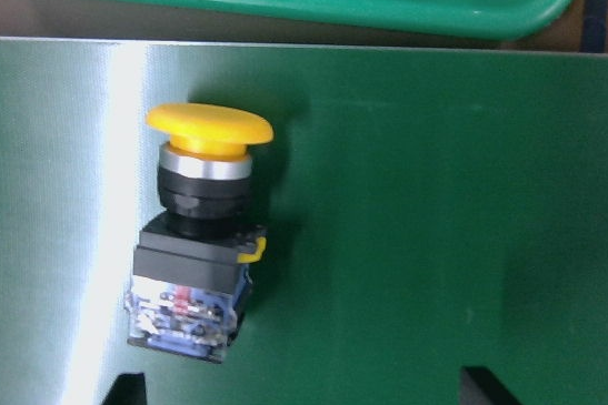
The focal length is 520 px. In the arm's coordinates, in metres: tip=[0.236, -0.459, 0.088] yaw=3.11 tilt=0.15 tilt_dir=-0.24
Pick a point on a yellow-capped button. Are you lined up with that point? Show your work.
Yellow-capped button: pixel (200, 129)
Spot straight below the gripper: (304, 349)
Offset right in the image ~ -0.024 m
Offset up in the image ~ 0.078 m
Image right, in the arm's axes = (cos(yaw), sin(yaw)) = (cos(3.11), sin(3.11)) = (-1.000, 0.032)
Image up, in the arm's axes = (-sin(yaw), cos(yaw)) = (-0.032, -1.000)
Move = offset right * image right + offset up * image up = -0.024 * (-1.000, 0.032) + 0.078 * (-0.032, -1.000) = (0.022, -0.079) m
Goal = tip + move = (0.236, -0.459) + (0.022, -0.079) = (0.258, -0.538) m
Distance to move = sqrt(0.022**2 + (-0.079)**2) = 0.082 m
Lined up (within 0.02 m)? 0.082 >= 0.02, so no
